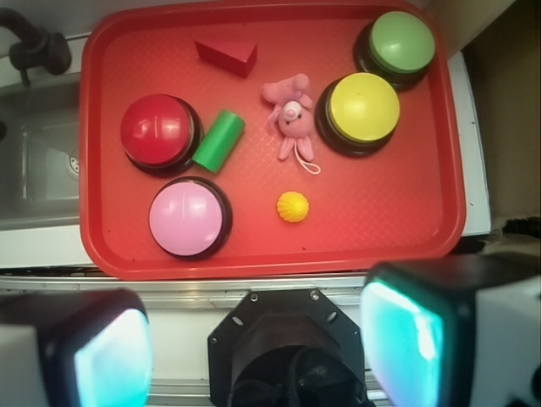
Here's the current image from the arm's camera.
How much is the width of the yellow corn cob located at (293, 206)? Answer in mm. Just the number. 32
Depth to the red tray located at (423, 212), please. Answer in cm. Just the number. 30.5
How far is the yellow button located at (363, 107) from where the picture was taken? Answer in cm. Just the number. 27.1
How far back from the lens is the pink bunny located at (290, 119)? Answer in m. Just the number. 0.275
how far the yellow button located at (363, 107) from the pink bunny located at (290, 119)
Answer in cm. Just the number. 7.3
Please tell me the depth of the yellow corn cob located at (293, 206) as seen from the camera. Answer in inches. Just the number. 11.2
